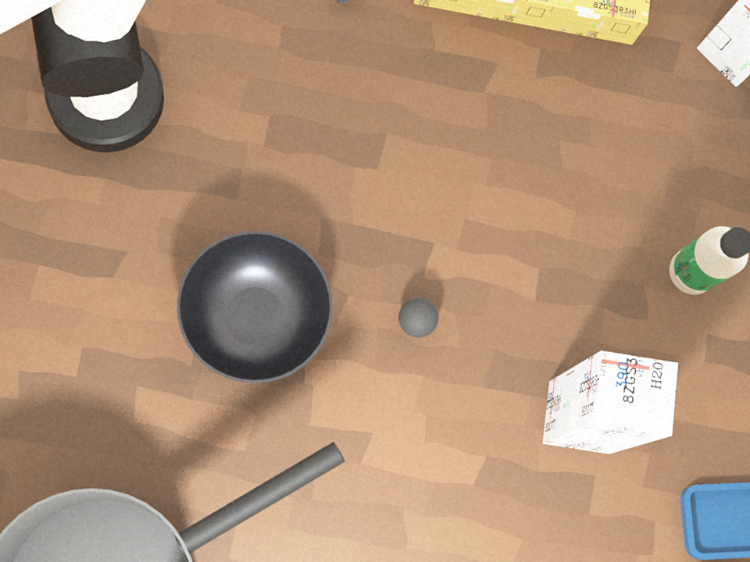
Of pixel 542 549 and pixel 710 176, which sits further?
pixel 710 176

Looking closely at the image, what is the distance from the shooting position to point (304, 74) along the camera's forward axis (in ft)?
4.559

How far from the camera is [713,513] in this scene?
1324 mm

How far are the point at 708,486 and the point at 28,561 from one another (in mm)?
707

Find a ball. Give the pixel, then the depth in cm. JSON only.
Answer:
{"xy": [418, 317], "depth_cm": 129.8}

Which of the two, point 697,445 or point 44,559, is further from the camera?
point 697,445

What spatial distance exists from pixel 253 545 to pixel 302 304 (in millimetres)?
255

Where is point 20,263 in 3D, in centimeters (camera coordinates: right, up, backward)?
(-37.4, 1.9, -131.1)

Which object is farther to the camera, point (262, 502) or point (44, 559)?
point (44, 559)

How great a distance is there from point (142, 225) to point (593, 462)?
0.545 m

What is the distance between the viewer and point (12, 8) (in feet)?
3.394

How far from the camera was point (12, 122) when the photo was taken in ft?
4.409

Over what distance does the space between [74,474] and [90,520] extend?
0.049 metres

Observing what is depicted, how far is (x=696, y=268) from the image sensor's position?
51.53 inches

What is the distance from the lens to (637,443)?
122.1 centimetres

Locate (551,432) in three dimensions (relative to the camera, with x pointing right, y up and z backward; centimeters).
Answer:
(18.4, -15.7, -129.0)

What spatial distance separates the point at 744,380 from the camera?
4.472 ft

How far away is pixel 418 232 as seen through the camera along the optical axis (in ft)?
4.471

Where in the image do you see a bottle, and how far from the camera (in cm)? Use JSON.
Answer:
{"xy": [710, 259], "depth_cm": 128.1}
